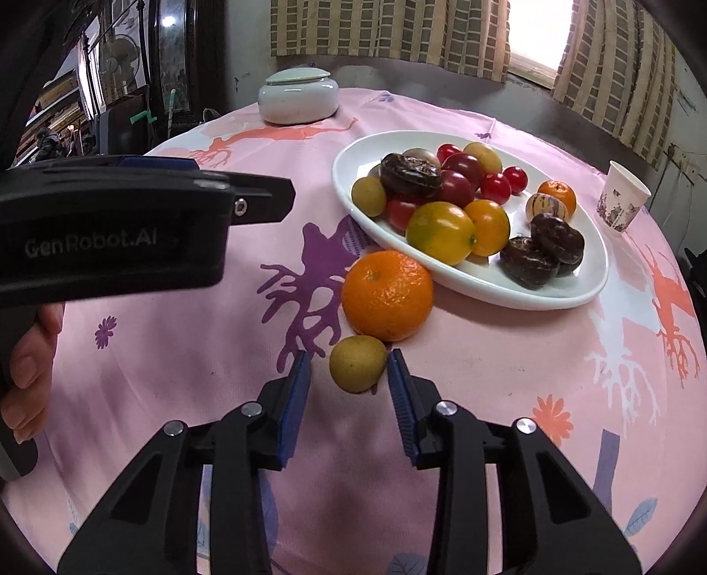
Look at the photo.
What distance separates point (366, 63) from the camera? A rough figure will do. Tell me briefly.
The depth of point (366, 63) is 0.78 m.

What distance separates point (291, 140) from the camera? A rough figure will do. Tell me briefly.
The depth of point (291, 140) is 0.31 m.

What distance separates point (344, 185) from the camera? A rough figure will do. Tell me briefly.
The depth of point (344, 185) is 0.19 m.

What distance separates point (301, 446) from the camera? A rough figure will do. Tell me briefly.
The depth of point (301, 446) is 0.11 m.

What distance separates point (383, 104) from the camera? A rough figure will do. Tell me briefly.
The depth of point (383, 104) is 0.43 m.

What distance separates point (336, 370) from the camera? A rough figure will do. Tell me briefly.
The depth of point (336, 370) is 0.12 m.

